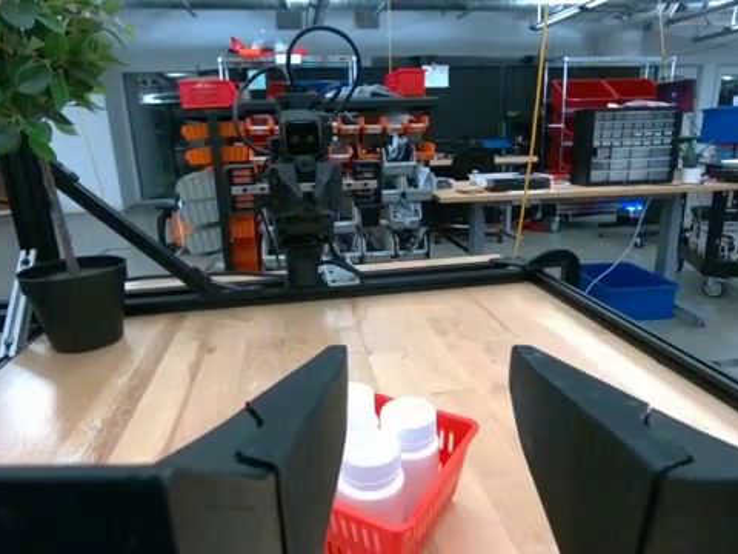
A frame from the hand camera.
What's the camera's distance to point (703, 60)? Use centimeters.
Close to 471.4 centimeters.
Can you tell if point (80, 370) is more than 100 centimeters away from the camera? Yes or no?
no
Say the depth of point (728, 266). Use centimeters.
It's roughly 292.8 centimeters from the lens.
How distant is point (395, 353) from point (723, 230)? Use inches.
Straight line: 124.3 inches.
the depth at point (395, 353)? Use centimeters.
56.2 centimeters from the camera.
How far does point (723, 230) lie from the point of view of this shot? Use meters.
It's 2.901 meters away.
